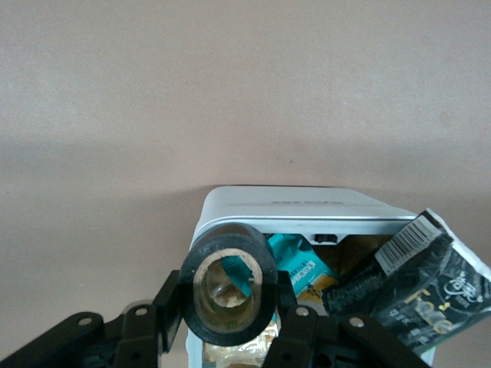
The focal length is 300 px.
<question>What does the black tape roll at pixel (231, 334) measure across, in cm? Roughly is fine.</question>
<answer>The width of the black tape roll at pixel (231, 334) is 4 cm.</answer>
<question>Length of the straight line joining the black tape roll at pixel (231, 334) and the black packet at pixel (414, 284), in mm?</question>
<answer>In the real scene, the black tape roll at pixel (231, 334) and the black packet at pixel (414, 284) are separated by 85 mm, point to point.</answer>
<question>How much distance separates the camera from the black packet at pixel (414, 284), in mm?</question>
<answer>The range from the camera to the black packet at pixel (414, 284) is 129 mm.</answer>
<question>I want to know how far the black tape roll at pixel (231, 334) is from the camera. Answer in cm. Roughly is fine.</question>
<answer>The black tape roll at pixel (231, 334) appears at a camera distance of 14 cm.</answer>
